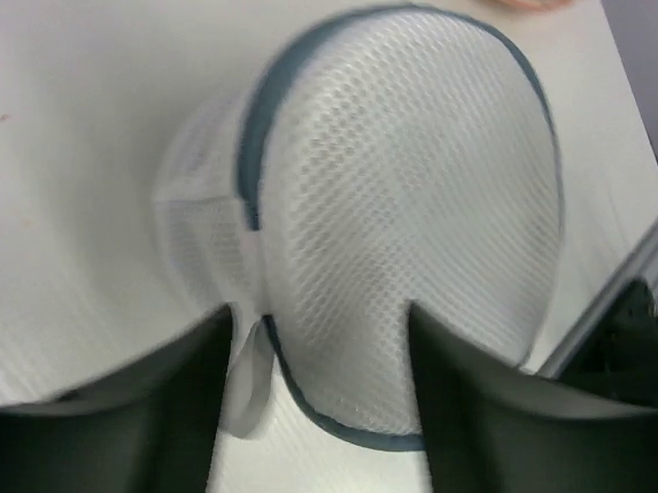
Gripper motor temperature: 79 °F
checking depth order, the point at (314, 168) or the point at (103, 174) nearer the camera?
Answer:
The nearer one is the point at (314, 168).
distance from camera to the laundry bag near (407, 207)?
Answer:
15.7 cm, roughly.
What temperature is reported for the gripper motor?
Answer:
79 °F
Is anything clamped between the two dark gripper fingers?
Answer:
No, the fingers are apart with nothing clamped between them.
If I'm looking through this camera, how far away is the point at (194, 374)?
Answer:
The camera is 10.3 cm from the point at (194, 374).
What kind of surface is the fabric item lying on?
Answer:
It is lying on a plain, whitish, flat surface.
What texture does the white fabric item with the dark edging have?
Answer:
A fine mesh texture
